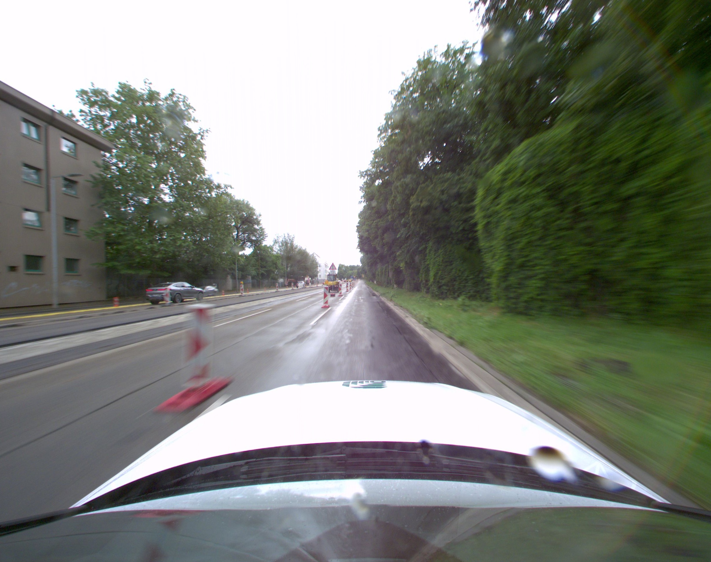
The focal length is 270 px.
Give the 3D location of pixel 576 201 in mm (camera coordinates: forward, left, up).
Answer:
(7037, -5704, 2046)

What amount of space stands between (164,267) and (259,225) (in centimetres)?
2780

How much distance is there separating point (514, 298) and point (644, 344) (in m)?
3.59

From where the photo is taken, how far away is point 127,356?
231 inches

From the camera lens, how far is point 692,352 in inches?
148

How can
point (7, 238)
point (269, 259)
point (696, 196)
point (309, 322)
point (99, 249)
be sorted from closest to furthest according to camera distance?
point (696, 196), point (309, 322), point (7, 238), point (99, 249), point (269, 259)

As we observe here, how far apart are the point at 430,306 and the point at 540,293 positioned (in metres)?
4.78

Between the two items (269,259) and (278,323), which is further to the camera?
(269,259)

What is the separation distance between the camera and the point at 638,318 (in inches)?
238

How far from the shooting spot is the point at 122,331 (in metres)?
9.10

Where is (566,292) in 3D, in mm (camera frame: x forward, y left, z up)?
(7333, -5671, -364)

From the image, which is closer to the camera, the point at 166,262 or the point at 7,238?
the point at 7,238

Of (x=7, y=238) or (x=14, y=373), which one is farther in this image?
(x=7, y=238)

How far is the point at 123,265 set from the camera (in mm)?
28264

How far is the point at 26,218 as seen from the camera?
849 inches

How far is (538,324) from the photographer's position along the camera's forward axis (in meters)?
6.89

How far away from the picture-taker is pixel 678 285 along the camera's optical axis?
5.00m

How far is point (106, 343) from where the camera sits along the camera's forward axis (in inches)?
293

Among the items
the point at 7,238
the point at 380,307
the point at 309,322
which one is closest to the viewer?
the point at 309,322

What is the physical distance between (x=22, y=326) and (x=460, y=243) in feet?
60.1

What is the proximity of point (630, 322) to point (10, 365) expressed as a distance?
13600mm

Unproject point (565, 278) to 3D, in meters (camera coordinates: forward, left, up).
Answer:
(6.98, -5.38, 0.01)

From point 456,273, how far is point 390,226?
12619 millimetres
